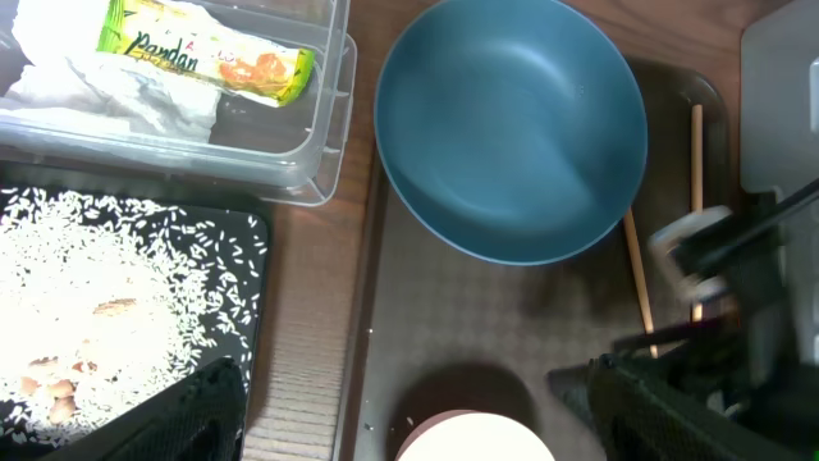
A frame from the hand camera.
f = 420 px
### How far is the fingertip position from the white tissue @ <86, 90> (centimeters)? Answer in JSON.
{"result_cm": 30.1}

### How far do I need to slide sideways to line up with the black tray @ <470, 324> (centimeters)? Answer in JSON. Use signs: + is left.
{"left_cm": -4.4}

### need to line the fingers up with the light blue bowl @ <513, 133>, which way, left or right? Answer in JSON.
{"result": "right"}

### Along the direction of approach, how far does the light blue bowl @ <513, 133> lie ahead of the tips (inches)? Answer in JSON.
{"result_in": 10.6}

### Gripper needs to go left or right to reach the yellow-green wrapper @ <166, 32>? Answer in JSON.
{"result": "left"}

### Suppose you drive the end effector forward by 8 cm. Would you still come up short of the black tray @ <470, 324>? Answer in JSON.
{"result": true}

